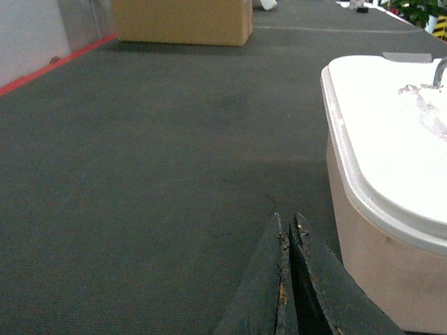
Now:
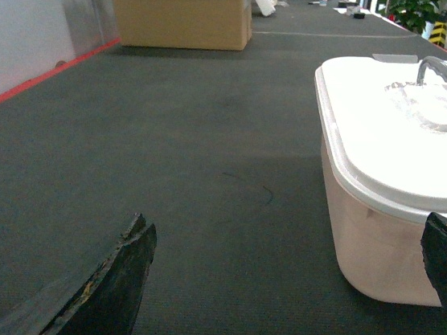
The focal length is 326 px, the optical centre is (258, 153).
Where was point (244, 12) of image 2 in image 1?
[244, 6]
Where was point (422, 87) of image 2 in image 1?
[439, 91]
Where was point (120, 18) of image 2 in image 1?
[117, 12]
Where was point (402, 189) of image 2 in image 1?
[427, 217]
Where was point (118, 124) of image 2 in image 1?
[113, 125]
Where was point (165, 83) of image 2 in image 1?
[162, 80]
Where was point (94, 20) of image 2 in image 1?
[90, 14]
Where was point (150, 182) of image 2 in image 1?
[145, 190]
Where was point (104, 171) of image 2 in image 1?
[97, 177]
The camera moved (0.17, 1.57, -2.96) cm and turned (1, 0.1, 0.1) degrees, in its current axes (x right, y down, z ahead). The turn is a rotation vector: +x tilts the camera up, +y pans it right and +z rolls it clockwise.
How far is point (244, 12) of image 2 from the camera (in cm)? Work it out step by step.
Same point in image 1: (244, 6)
Lens distortion: small
Corrected for the turn = (244, 6) rotated by (-1, -0.1, -0.1) degrees = (243, 13)
Parallax in x = 243 - 244 = -1 px, too small to triangulate
Depth ≈ 114.0 cm
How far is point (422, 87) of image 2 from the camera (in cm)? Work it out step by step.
Same point in image 1: (439, 91)
Lens distortion: small
Corrected for the turn = (439, 91) rotated by (-1, -0.1, -0.1) degrees = (438, 97)
Parallax in x = 438 - 422 = 16 px
Pixels from centre = 438 - 258 = 180 px
Depth = (focal length × move right - pixels from centre × move ahead) / parallax = (326 × 0.17 - 180 × (-2.96)) / 16 = (55.42 - (-532.8)) / 16 = 588.22 / 16 = 36.8 cm
